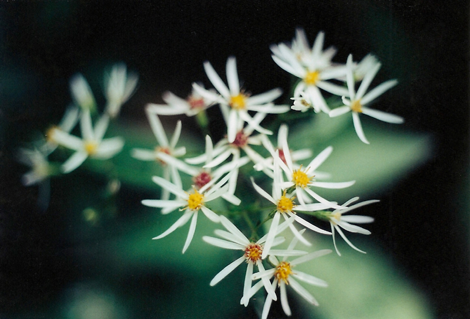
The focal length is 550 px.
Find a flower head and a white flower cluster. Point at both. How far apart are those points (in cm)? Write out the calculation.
Flower head: at (364, 98), depth ≈ 14.8 cm
White flower cluster: at (87, 128), depth ≈ 14.7 cm
Gap across the image ≈ 7.5 cm
Depth gap = 14.8 - 14.7 = 0.1 cm
Straight-line distance = √(gap across the image² + depth gap²) = √(7.5² + 0.1²) = 7.5 cm
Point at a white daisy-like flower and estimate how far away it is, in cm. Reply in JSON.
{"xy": [288, 210], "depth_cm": 12.8}
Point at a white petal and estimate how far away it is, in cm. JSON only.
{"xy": [190, 231], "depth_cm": 13.0}
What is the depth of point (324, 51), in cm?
15.4
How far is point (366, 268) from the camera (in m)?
0.157
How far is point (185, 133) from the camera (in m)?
0.156
